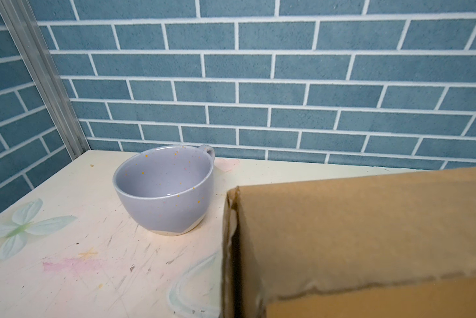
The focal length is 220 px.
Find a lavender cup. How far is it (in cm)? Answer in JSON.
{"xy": [163, 182], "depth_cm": 33.7}
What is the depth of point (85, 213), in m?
0.332
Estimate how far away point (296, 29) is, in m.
0.348
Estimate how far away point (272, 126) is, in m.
0.443
